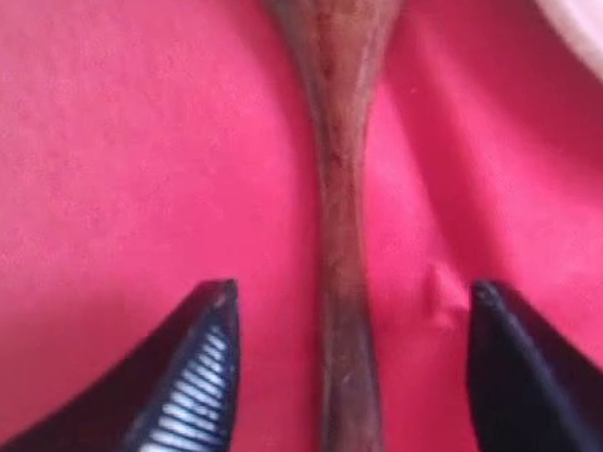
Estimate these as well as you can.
### Estimate how far from the lens the spoon at pixel 332,46 is. Use inches. Use a full sentence.
The image puts the spoon at pixel 332,46 at a depth of 4.6 inches.

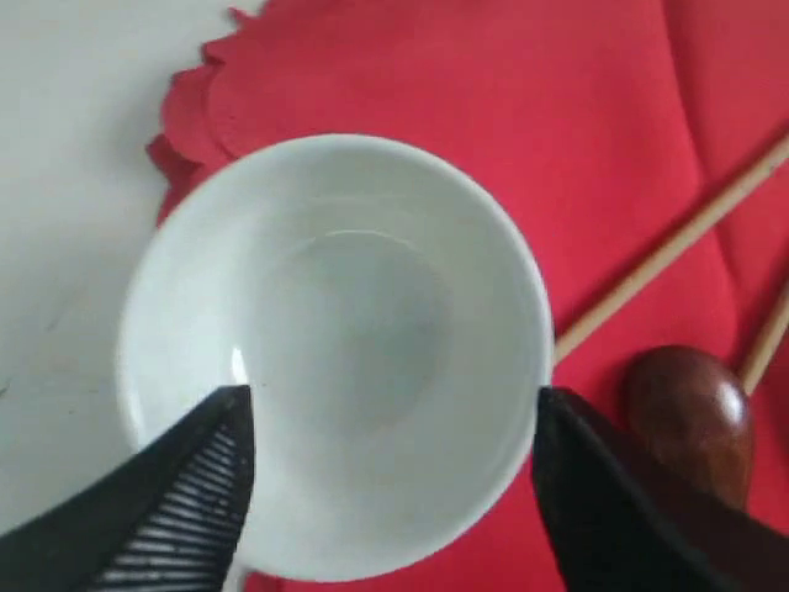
### Estimate how far from the lens the brown wooden spoon at pixel 690,421 is. Use inches. Use a full sentence.
The image puts the brown wooden spoon at pixel 690,421 at a depth of 8.2 inches.

